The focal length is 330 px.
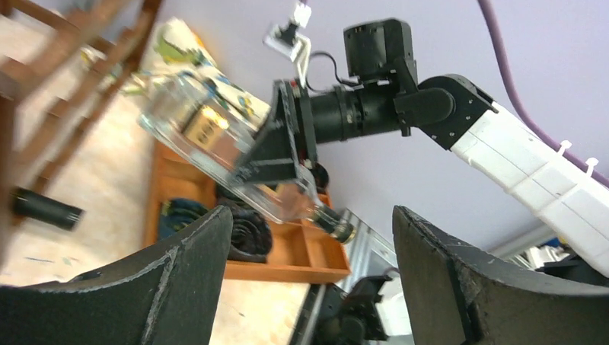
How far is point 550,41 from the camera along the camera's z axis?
1.695ft

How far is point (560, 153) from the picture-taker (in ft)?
1.00

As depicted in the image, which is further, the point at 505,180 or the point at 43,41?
the point at 43,41

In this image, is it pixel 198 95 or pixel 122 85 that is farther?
pixel 122 85

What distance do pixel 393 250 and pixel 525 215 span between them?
0.960ft

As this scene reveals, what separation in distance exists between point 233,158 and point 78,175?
0.28 metres

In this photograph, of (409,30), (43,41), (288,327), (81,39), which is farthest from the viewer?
(43,41)

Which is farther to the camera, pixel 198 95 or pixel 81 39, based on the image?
pixel 198 95

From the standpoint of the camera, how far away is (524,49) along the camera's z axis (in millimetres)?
532

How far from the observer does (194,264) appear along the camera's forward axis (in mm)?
103

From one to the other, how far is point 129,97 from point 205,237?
0.60m

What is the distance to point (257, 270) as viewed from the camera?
0.50 m

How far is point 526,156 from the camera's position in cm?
30.0

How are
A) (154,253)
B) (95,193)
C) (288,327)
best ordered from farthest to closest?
(288,327) → (95,193) → (154,253)

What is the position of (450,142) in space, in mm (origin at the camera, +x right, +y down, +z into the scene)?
(146, -31, 326)

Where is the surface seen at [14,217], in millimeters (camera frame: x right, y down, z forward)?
(-326, 50, 372)

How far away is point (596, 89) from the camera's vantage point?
52.5 centimetres

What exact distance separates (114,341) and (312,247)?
0.59 m

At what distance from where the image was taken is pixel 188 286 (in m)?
0.10

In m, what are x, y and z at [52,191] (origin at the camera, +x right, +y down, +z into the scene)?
(-0.334, 0.025, 0.439)

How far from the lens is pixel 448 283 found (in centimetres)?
8.7

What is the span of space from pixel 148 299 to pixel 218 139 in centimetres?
28.5

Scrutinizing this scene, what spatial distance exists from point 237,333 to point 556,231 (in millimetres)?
409
